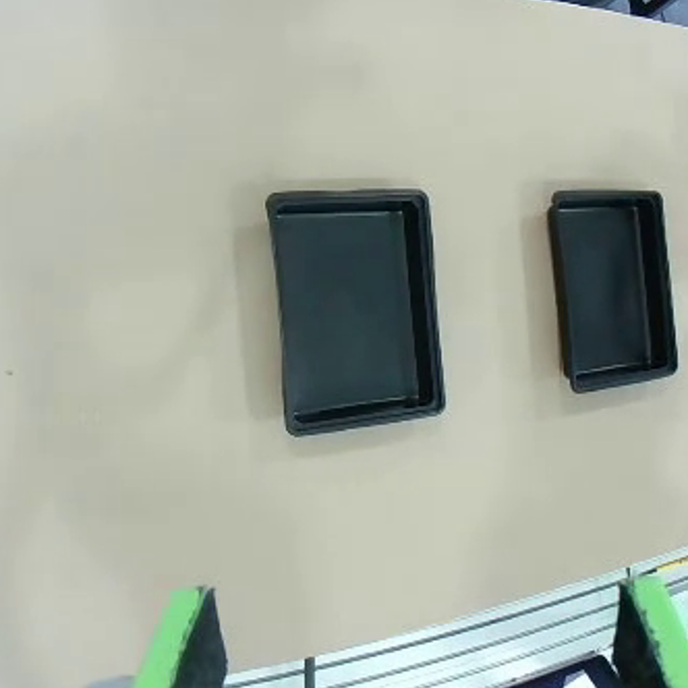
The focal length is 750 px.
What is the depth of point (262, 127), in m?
0.581
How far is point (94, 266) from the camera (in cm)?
53.3
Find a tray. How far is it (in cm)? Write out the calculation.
Location: (361, 353)
Edge pixels: (347, 194), (365, 425)
Size in the image = √((365 − 347)² + (425 − 194)²) = 232 px
Real size ≈ 18.8 cm
Depth = focal length × real size / size in the image = 750 × 18.8 / 232 = 60.8 cm
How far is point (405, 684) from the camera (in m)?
0.820
